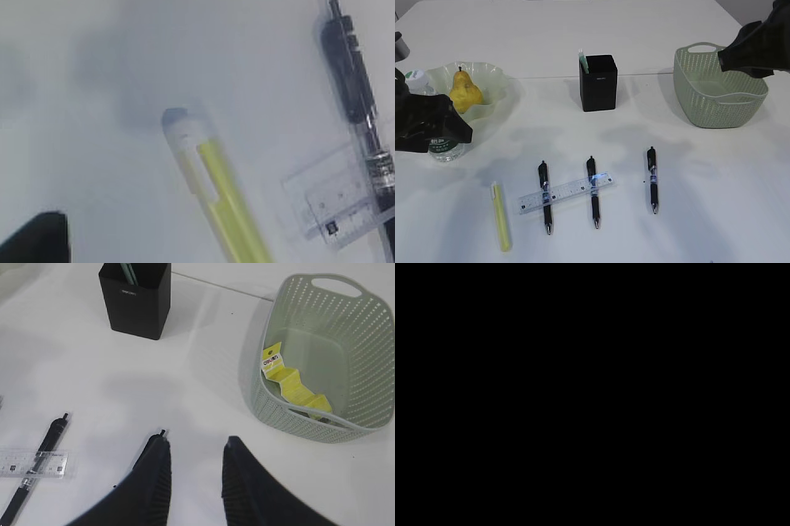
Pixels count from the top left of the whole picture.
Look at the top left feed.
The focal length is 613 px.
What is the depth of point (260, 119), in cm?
27.2
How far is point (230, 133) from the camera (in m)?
0.267
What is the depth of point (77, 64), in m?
0.248
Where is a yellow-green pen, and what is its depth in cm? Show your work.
Location: (244, 260)
Endpoints: (226, 258), (263, 241)
Apparent span = √((263 - 226)² + (258 - 241)²) = 41 px
Physical span ≈ 1.7 cm
Depth = focal length · physical span / apparent span = 613 · 1.7 / 41 = 25.4 cm
